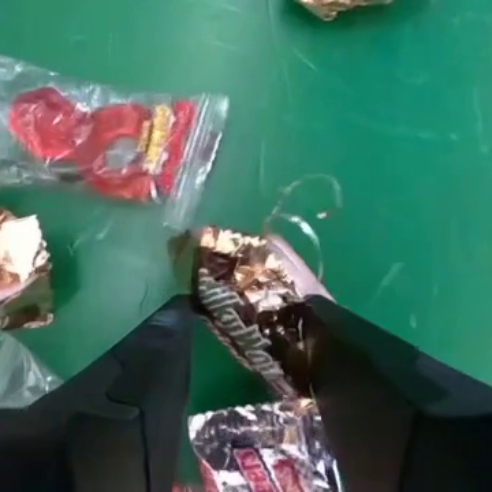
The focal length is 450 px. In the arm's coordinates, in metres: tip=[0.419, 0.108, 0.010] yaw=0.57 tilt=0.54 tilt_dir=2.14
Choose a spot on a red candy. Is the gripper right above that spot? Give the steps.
Red candy: at (92, 130)
Going straight down, the gripper lands at: (258, 321)
Offset right in the picture ≈ -0.043 m
Offset up in the picture ≈ 0.049 m
Picture right, in the arm's axes = (cos(yaw), sin(yaw)) = (cos(0.57), sin(0.57)) = (0.842, 0.540)
Picture up, in the arm's axes = (-sin(yaw), cos(yaw)) = (-0.540, 0.842)
Move = offset right × picture right + offset up × picture up = -0.043 × (0.842, 0.540) + 0.049 × (-0.540, 0.842) = (-0.063, 0.018) m
Goal = tip + move = (0.419, 0.108) + (-0.063, 0.018) = (0.356, 0.126) m
Distance to move = √((-0.063)² + 0.018²) = 0.066 m
Lined up (within 0.02 m)? 0.066 ≥ 0.02, so no
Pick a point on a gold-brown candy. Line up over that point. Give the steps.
Gold-brown candy: at (245, 304)
Going straight down, the gripper lands at: (258, 321)
Offset right in the picture ≈ -0.004 m
Offset up in the picture ≈ 0.004 m
Picture right, in the arm's axes = (cos(yaw), sin(yaw)) = (cos(0.57), sin(0.57)) = (0.842, 0.540)
Picture up, in the arm's axes = (-sin(yaw), cos(yaw)) = (-0.540, 0.842)
Move = offset right × picture right + offset up × picture up = -0.004 × (0.842, 0.540) + 0.004 × (-0.540, 0.842) = (-0.006, 0.001) m
Goal = tip + move = (0.419, 0.108) + (-0.006, 0.001) = (0.413, 0.109) m
Distance to move = √((-0.006)² + 0.001²) = 0.006 m
Lined up before moving (within 0.02 m)? 0.006 < 0.02, so yes
